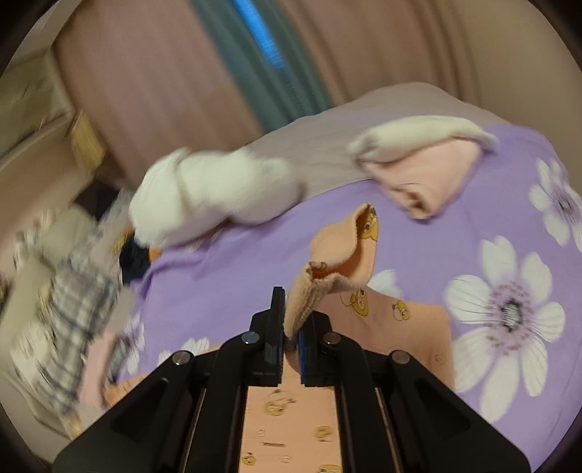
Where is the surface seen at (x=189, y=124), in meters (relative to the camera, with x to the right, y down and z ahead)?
(-0.607, -0.673, 1.099)

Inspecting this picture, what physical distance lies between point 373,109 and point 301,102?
15.28 inches

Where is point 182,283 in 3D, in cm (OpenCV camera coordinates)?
(-29.2, 12.2, 53.7)

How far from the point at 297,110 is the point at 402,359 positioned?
1.171 m

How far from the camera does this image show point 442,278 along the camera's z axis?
0.295m

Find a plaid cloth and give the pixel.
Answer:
(73,309)

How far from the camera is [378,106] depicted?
2.514ft

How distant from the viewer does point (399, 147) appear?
34.5cm

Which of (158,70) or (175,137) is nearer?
(158,70)

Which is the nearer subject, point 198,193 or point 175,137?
point 198,193

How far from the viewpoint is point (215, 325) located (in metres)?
0.444

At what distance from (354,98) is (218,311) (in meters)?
1.097

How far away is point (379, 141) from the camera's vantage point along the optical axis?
1.166 feet

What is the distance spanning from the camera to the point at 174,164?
0.465m

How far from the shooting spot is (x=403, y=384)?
0.051 metres

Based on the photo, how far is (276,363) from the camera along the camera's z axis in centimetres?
7.0

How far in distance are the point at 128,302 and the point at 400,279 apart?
90.3cm

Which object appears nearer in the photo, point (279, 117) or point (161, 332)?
point (161, 332)
